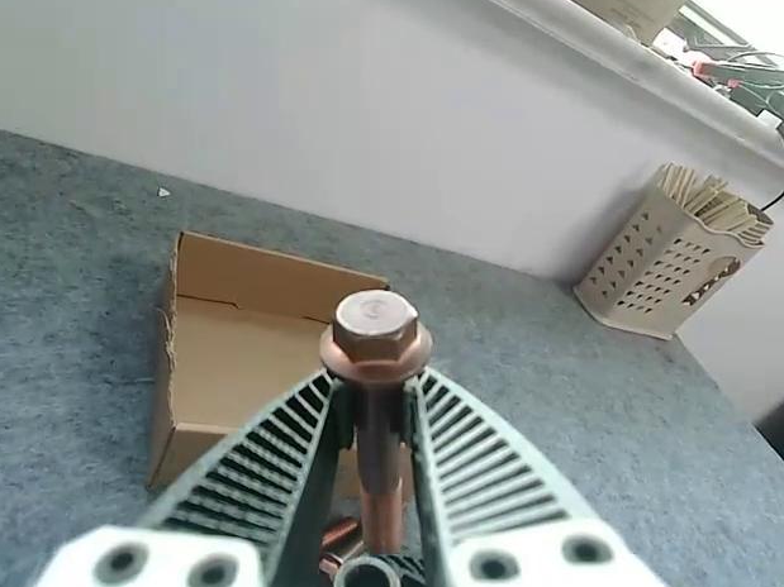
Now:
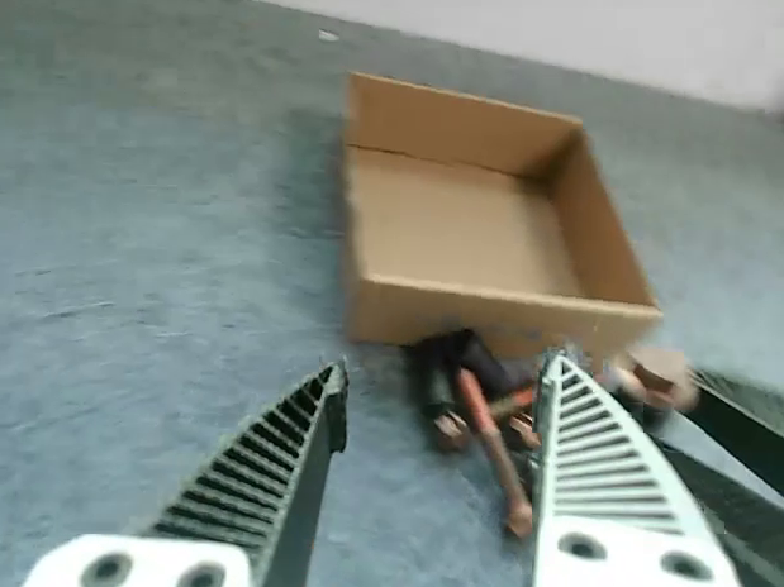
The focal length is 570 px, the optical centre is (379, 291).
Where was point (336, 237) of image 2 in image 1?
[149, 383]
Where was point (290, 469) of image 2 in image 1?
on the gripper
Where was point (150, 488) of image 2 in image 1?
out of view
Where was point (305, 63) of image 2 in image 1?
[135, 215]
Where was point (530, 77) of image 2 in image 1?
[350, 240]
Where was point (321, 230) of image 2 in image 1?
[133, 378]
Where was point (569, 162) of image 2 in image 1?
hidden
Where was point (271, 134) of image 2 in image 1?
[90, 280]
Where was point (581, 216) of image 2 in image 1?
hidden
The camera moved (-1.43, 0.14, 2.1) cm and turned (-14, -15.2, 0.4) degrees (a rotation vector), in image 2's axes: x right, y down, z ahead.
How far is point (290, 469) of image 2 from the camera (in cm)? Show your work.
Match in image 1: it moves with the camera, so can't triangulate
Depth by eye ~ 9.8 cm
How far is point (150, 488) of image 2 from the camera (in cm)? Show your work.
Match in image 1: out of view, so can't triangulate
Depth by eye ~ 22.0 cm
